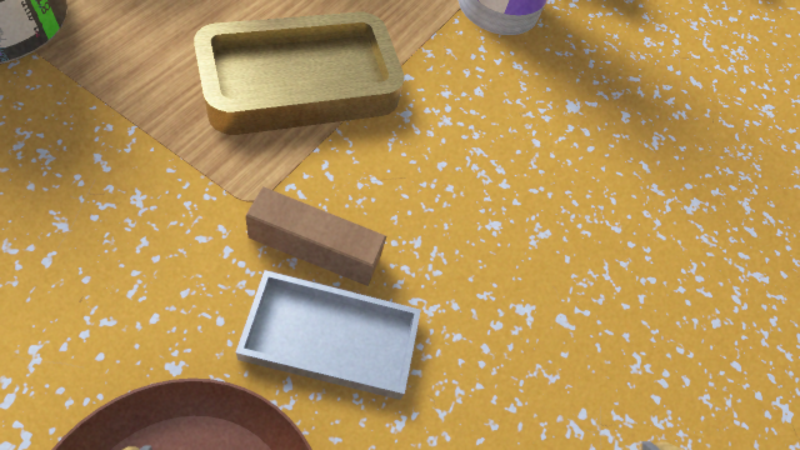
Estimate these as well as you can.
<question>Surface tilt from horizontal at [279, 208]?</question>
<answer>0°</answer>
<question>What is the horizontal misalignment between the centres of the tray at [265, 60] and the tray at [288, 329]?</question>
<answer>13.8cm</answer>
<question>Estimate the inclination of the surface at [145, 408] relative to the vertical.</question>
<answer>38°</answer>
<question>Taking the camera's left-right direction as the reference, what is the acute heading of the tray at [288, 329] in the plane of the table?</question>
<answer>11°</answer>
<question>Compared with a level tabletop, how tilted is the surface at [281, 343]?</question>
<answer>0°</answer>
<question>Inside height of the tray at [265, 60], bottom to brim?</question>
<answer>1.0cm</answer>
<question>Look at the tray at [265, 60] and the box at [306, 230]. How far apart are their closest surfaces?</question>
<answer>4.4cm</answer>
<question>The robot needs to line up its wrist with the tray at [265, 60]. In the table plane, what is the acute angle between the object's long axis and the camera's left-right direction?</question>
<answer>17°</answer>
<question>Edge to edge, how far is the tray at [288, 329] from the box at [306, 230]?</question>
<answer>0.9cm</answer>
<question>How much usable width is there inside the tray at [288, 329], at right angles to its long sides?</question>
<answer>3.1cm</answer>
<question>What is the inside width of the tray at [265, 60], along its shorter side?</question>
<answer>4.1cm</answer>
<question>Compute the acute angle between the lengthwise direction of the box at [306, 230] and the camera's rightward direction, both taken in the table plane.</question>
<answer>20°</answer>
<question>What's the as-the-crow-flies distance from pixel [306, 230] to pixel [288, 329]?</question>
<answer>4.1cm</answer>
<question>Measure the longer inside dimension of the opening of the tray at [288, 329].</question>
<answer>6.2cm</answer>
